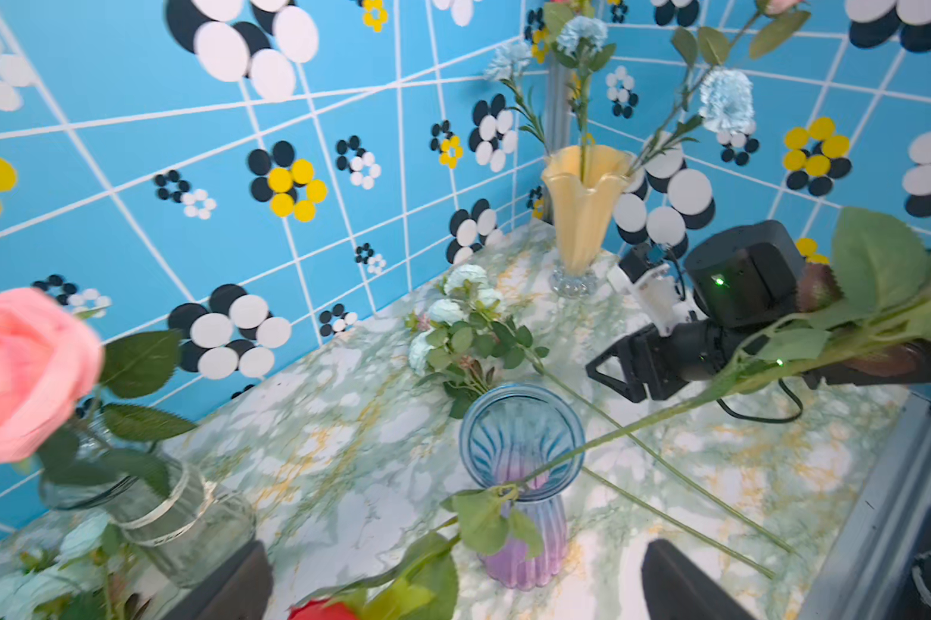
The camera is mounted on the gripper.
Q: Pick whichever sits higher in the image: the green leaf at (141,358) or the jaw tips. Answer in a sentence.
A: The green leaf at (141,358) is higher in the image.
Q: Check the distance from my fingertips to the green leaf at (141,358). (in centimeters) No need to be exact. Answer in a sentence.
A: The distance from the fingertips to the green leaf at (141,358) is 21 cm.
